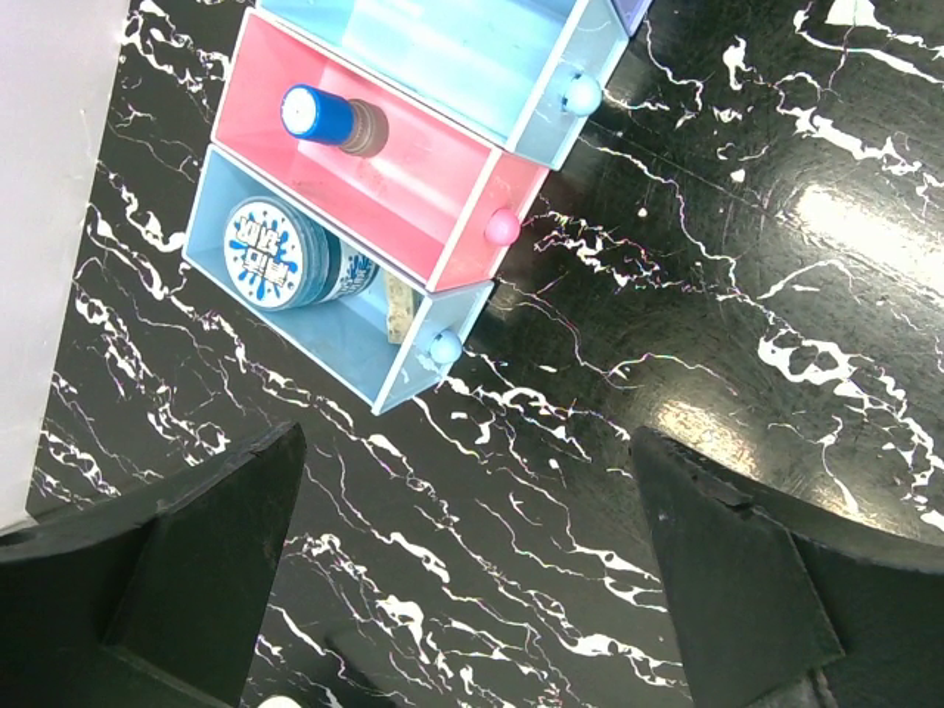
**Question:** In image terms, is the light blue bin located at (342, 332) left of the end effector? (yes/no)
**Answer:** Yes

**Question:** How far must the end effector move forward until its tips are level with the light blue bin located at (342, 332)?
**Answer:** 16.3 cm

